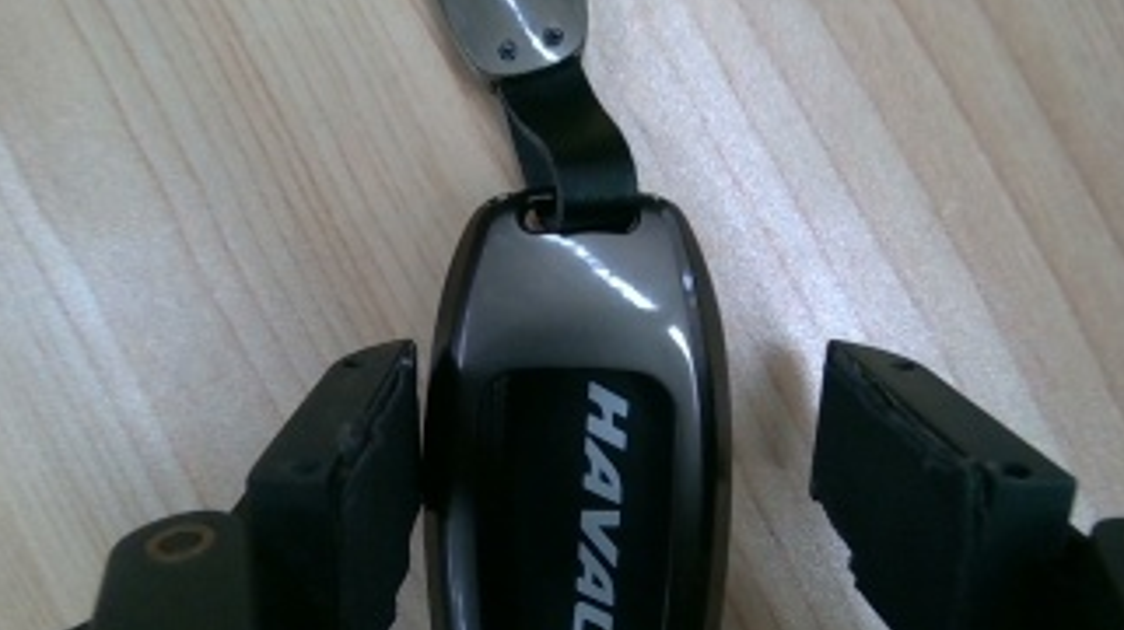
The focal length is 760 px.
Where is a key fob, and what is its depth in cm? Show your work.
Location: (576, 432)
Edges: (428, 481), (726, 481)
Apparent size = 726 − 428 = 298 px
Physical size ≈ 3.7 cm
Distance = focal length × physical size ÷ apparent size = 760 × 3.7 ÷ 298 = 9.4 cm
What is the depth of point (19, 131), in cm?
11.9
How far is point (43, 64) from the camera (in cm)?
11.9
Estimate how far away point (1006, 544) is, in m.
0.066
